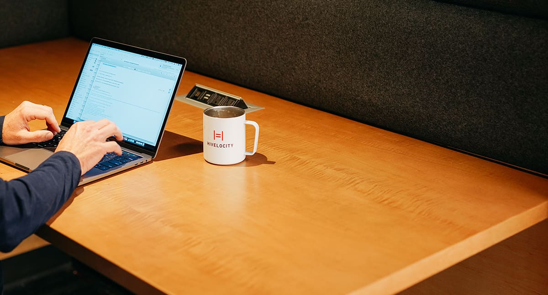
1. distance from camera to the open laptop screen, in m?
1.93
